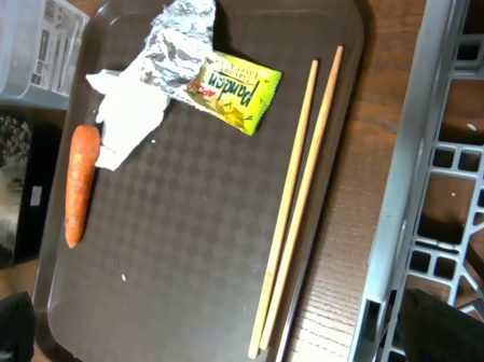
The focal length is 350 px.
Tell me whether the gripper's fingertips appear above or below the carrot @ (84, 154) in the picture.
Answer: In the picture, the gripper's fingertips are below the carrot @ (84, 154).
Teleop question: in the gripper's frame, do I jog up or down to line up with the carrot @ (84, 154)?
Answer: Move down.
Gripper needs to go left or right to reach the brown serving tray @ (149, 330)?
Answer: Easy: left.
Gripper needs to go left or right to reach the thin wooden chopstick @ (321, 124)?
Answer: Easy: right.
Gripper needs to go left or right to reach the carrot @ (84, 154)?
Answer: Easy: left.
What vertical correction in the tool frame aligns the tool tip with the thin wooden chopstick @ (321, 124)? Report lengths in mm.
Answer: It's 9 millimetres up.
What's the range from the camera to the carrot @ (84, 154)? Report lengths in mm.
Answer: It's 366 millimetres away.
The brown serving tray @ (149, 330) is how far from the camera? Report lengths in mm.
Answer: 339 millimetres, roughly.
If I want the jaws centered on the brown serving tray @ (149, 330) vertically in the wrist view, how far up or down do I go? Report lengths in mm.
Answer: I'd say 191 millimetres down.
